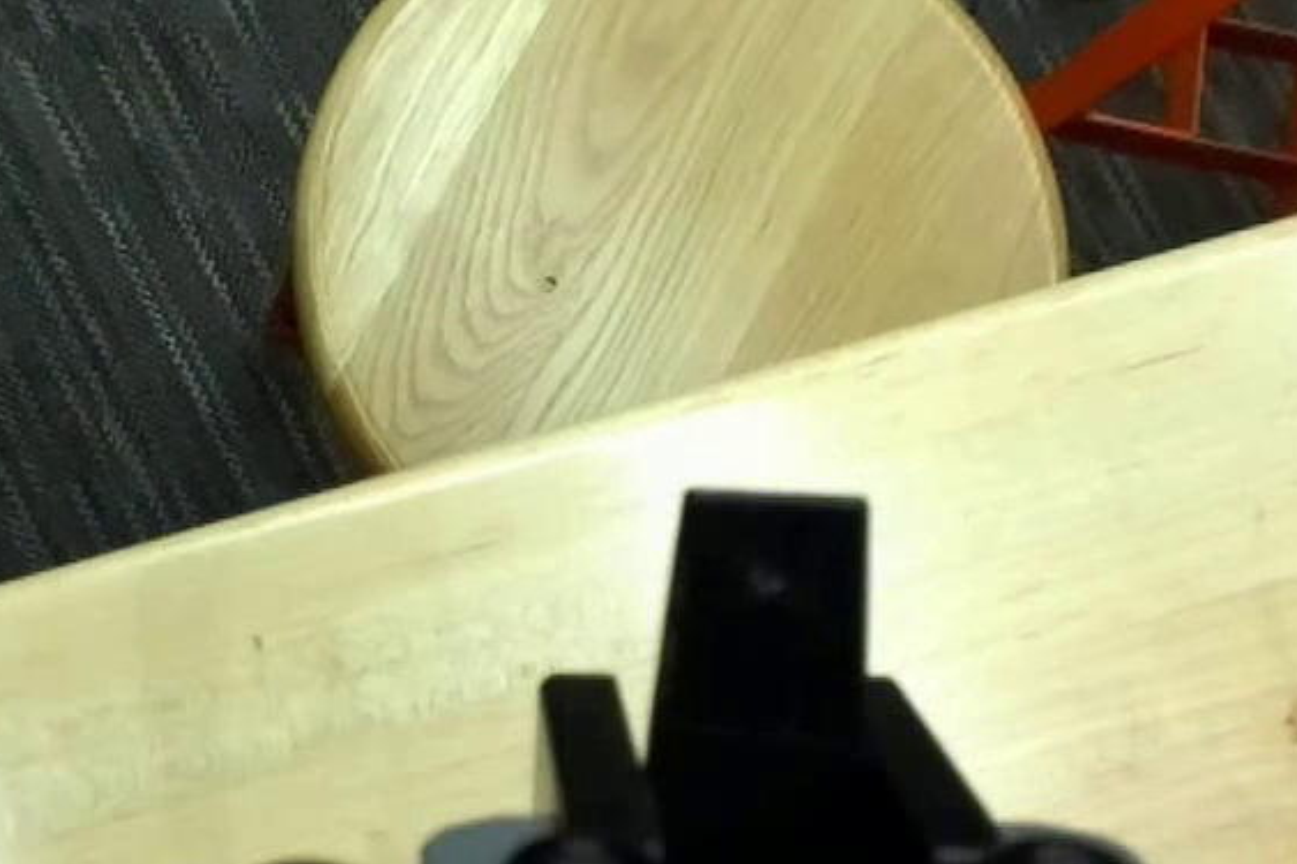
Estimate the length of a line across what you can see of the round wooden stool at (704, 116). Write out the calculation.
Physical size: about 32.2 cm
Edges: (293, 239), (982, 34)
Size in pixels = sqrt((982 - 293)^2 + (239 - 34)^2) = 719 px
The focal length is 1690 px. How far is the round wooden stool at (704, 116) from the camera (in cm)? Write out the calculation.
Distance = focal length * physical size / size in pixels = 1690 * 32.2 / 719 = 75.7 cm
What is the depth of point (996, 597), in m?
0.377
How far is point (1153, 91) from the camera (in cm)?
148.2
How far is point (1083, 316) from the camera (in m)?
0.387
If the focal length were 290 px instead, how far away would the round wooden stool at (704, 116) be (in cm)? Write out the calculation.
Distance = focal length * physical size / size in pixels = 290 * 32.2 / 719 = 13.0 cm
